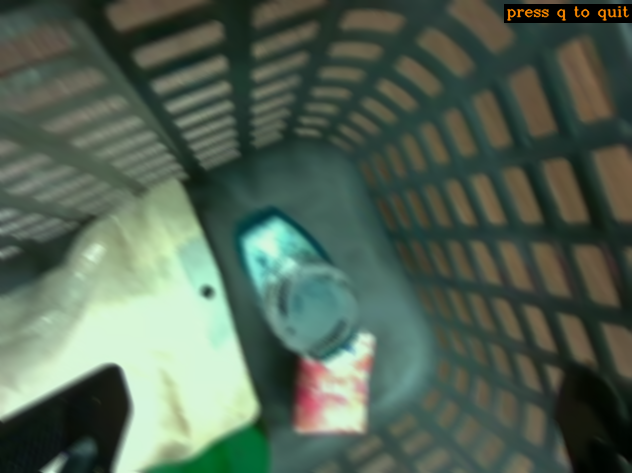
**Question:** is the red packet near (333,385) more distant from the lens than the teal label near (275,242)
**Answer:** yes

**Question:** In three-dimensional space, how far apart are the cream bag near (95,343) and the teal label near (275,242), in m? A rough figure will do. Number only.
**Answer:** 0.12

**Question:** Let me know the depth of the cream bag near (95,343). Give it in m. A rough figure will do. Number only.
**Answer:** 0.24

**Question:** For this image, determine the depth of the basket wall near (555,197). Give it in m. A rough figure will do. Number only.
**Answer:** 0.16

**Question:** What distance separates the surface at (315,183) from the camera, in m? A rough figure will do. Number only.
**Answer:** 0.32

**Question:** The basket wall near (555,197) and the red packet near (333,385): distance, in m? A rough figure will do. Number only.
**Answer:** 0.20

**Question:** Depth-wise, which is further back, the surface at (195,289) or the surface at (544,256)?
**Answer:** surface at (195,289)

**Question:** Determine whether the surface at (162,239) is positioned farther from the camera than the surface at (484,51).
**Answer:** yes

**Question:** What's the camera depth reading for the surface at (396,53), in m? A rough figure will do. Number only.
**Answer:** 0.19

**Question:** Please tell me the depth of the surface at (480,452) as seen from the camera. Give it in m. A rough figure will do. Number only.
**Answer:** 0.26

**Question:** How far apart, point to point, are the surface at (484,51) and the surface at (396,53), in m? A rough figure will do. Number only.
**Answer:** 0.04

